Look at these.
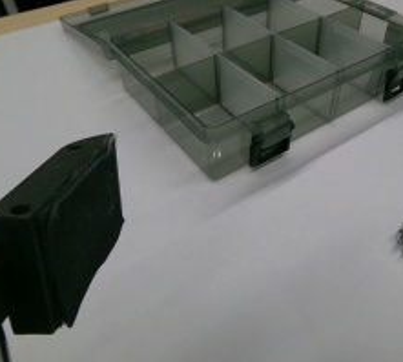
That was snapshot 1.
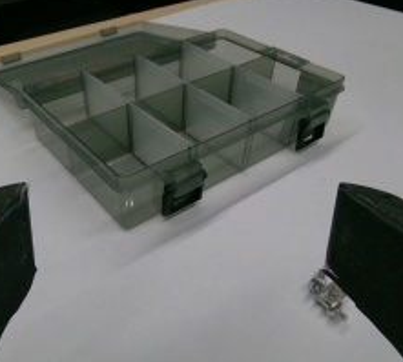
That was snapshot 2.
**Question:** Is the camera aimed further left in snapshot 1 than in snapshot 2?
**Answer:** Yes.

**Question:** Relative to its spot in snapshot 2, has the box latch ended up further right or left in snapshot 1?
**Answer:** Right.

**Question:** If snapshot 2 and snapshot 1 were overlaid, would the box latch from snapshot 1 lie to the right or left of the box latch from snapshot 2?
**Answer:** Right.

